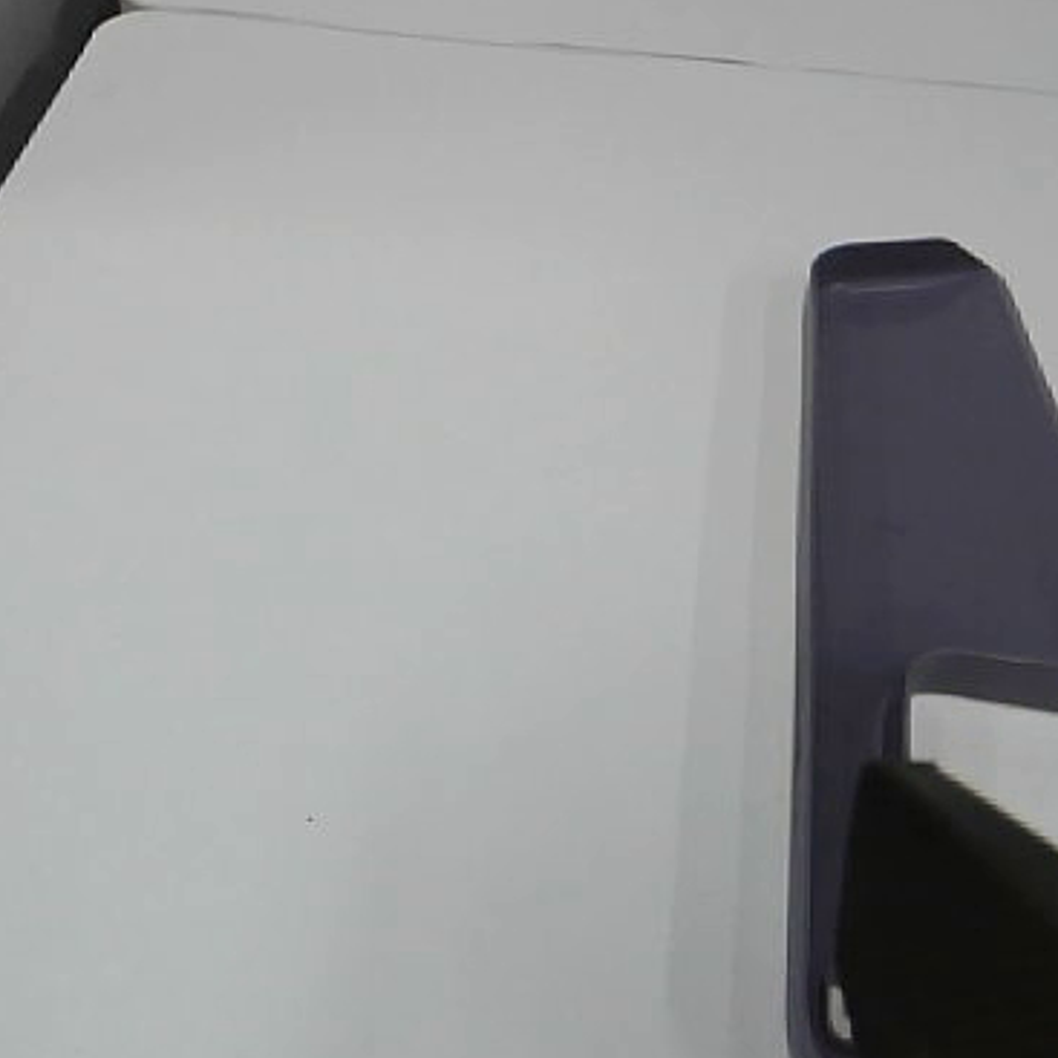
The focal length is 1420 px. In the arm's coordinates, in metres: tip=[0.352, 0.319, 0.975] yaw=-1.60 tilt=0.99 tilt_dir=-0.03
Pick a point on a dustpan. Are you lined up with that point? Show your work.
Dustpan: pixel (932, 485)
Spot straight below the gripper: below the image
Offset right in the image ≈ 0.207 m
Offset up in the image ≈ 0.266 m
Image right, in the arm's axes = (cos(yaw), sin(yaw)) = (cos(-1.60), sin(-1.60)) = (-0.029, -1.000)
Image up, in the arm's axes = (-sin(yaw), cos(yaw)) = (1.000, -0.029)
Move = offset right · image right + offset up · image up = 0.207 · (-0.029, -1.000) + 0.266 · (1.000, -0.029) = (0.260, -0.215) m
Goal = tip + move = (0.352, 0.319) + (0.260, -0.215) = (0.612, 0.104) m
Distance to move = √(0.260² + (-0.215)²) = 0.337 m
Lined up (within 0.02 m)? 0.337 ≥ 0.02, so no
